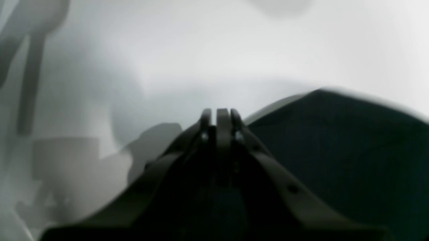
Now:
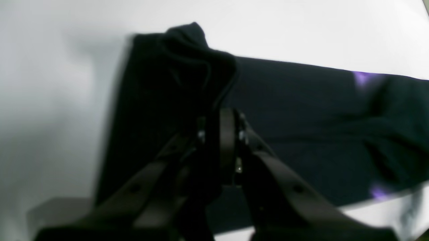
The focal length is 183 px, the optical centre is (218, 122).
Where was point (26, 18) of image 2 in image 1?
[215, 93]
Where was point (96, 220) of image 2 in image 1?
on the gripper
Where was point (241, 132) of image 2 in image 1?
on the gripper
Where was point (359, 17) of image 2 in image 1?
out of view
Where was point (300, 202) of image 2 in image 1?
on the gripper
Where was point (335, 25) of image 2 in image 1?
out of view
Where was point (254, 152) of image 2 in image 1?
on the gripper
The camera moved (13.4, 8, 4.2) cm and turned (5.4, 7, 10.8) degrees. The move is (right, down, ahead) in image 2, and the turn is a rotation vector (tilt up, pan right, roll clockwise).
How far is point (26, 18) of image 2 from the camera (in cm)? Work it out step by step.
In image 1: (215, 93)
Lens distortion: too large to triangulate
Estimated depth ≈ 15.2 cm
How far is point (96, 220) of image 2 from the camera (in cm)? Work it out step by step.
In image 1: it moves with the camera, so can't triangulate
Estimated depth ≈ 5.0 cm
